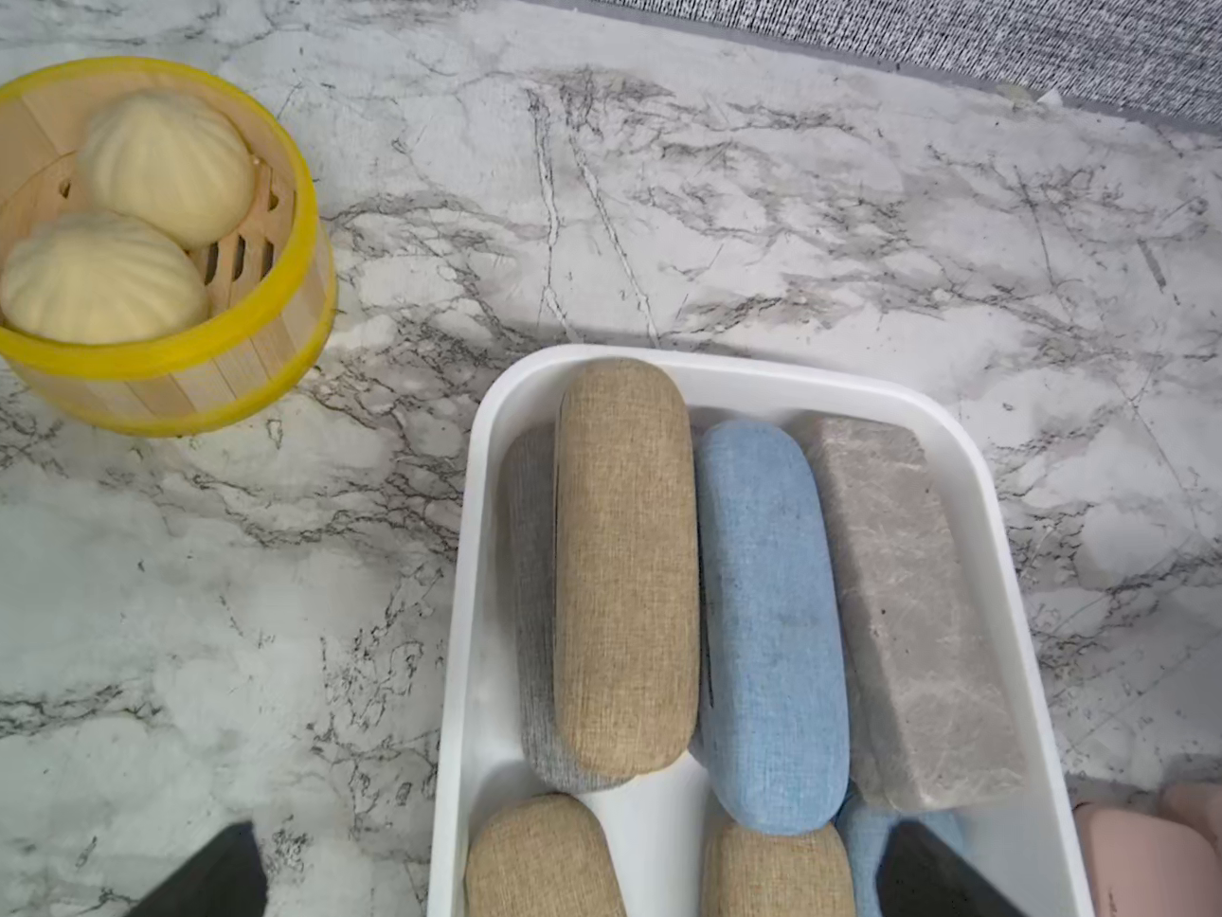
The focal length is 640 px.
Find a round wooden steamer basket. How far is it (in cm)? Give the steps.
Location: (182, 383)
Edges: (16, 372), (257, 103)
Size in the image = sqrt((257 - 16)^2 + (372 - 103)^2) = 361 px
Physical size: about 15.9 cm
Depth = focal length * physical size / size in the image = 640 * 15.9 / 361 = 28.2 cm
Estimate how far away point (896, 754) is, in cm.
24.3
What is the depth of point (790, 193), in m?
0.432
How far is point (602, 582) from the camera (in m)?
0.244
